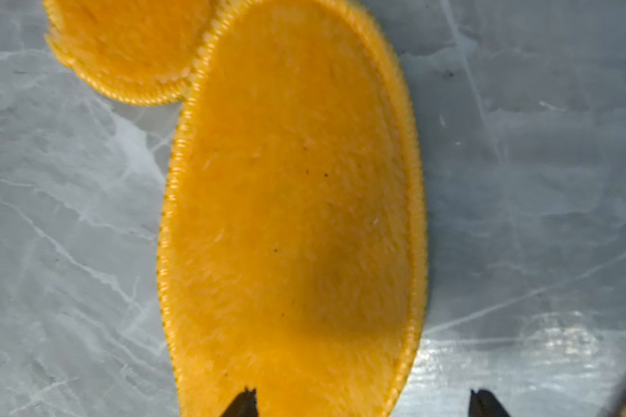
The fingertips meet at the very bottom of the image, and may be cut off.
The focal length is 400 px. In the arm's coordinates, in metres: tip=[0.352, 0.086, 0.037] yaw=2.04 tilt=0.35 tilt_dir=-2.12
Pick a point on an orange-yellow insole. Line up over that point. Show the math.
Orange-yellow insole: pixel (291, 273)
Going straight down, the gripper lands at: (378, 365)
Gap right in the image: about -0.026 m
Gap up in the image: about 0.023 m
Image right, in the arm's axes = (cos(yaw), sin(yaw)) = (cos(2.04), sin(2.04)) = (-0.452, 0.892)
Image up, in the arm's axes = (-sin(yaw), cos(yaw)) = (-0.892, -0.452)
Move = gap right * image right + gap up * image up = -0.026 * (-0.452, 0.892) + 0.023 * (-0.892, -0.452) = (-0.009, -0.034) m
New position = tip + move = (0.352, 0.086) + (-0.009, -0.034) = (0.343, 0.052) m
Distance to move = sqrt((-0.009)^2 + (-0.034)^2) = 0.035 m
Lined up already (within 0.02 m)? 0.035 >= 0.02, so no
